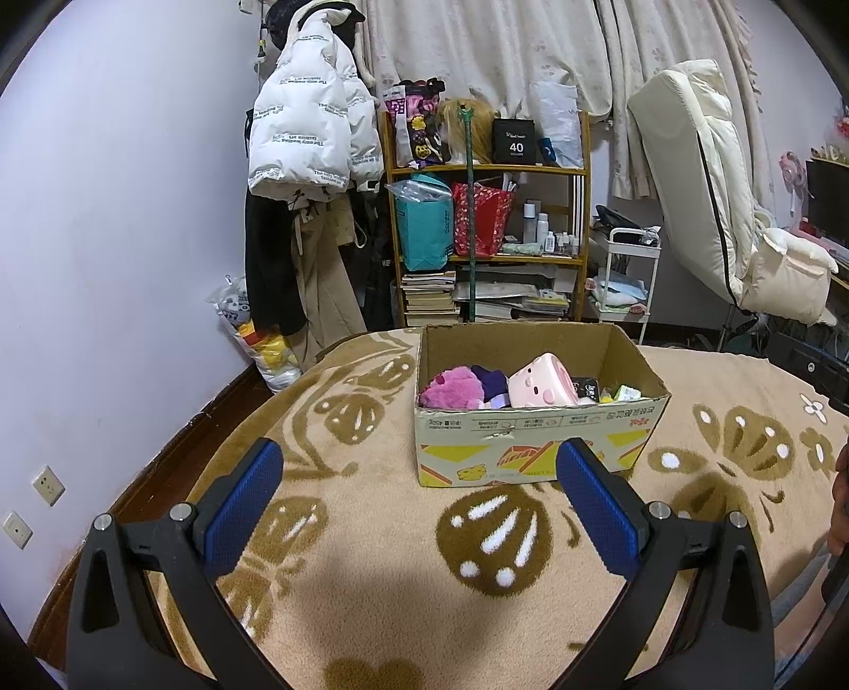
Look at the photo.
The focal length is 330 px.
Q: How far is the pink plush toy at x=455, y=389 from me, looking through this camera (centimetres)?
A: 26.8 cm.
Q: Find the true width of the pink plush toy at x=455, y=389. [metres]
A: 0.047 m.
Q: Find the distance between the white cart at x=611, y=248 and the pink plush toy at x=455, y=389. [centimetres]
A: 87.5 cm.
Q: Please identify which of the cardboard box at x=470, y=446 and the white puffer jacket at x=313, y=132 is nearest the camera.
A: The cardboard box.
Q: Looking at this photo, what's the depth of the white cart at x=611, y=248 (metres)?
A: 0.851 m.
